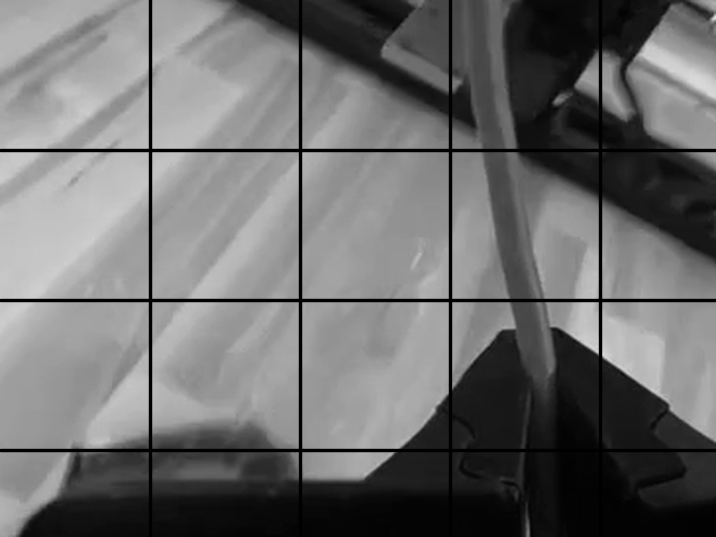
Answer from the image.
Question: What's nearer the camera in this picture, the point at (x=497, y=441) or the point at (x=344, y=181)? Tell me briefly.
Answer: Closer: the point at (x=497, y=441)

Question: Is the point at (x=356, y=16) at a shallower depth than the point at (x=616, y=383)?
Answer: no

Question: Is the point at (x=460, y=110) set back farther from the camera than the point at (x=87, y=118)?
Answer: yes

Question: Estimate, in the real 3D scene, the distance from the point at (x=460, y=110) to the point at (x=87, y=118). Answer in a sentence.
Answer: That's roughly 19.6 centimeters.

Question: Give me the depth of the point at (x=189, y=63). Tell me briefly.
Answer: Somewhere near 35.2 centimeters.

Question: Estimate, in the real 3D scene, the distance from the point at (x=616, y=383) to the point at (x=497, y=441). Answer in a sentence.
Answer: I get 2.1 centimeters.

